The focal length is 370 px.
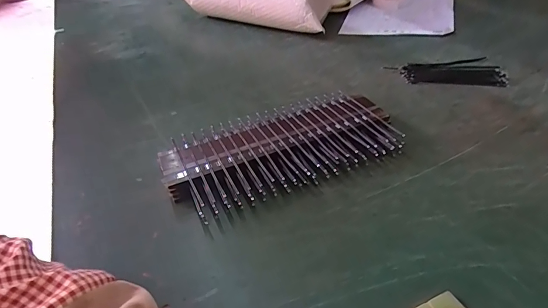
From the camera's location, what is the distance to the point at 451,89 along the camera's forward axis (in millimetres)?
530

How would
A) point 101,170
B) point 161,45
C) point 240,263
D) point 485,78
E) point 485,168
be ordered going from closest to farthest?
point 240,263 < point 485,168 < point 101,170 < point 485,78 < point 161,45

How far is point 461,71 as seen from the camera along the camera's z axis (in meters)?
0.557

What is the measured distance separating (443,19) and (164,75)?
547 mm

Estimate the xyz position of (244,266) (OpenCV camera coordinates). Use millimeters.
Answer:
(-26, 98, 324)

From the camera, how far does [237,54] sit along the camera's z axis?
26.86 inches

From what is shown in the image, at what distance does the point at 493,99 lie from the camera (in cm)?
49.9

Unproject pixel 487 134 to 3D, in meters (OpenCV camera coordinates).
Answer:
(0.257, -0.023, 0.443)

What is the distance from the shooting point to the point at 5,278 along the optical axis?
23.1 cm

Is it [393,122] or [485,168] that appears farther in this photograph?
[393,122]

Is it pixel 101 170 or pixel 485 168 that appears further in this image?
pixel 101 170

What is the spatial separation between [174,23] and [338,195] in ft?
2.163

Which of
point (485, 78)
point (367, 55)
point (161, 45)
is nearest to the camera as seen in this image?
point (485, 78)

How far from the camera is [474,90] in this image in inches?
20.48

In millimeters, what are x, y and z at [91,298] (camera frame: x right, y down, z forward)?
(-117, 92, 237)

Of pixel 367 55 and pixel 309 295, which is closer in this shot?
pixel 309 295

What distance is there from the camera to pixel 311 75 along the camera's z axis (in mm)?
598

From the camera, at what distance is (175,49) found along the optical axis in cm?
73.2

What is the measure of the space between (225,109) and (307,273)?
335 mm

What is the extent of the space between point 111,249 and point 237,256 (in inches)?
4.79

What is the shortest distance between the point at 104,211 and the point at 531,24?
2.526 ft

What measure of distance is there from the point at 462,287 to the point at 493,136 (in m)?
0.227

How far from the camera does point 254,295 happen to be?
11.84 inches
